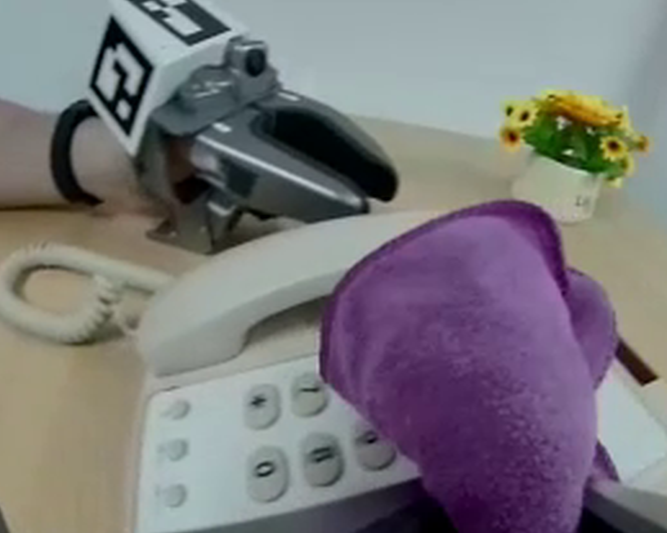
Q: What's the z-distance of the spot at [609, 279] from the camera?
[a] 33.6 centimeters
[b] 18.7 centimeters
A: [a]
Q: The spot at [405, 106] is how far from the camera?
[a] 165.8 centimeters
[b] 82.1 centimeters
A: [b]
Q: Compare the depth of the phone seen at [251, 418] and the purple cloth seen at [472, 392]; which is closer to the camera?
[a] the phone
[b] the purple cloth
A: [b]
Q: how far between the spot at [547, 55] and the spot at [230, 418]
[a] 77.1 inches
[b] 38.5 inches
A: [b]
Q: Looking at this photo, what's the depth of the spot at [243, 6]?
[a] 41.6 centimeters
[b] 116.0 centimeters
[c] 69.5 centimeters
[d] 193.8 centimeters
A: [c]
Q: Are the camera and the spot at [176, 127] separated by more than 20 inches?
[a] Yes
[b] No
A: [b]
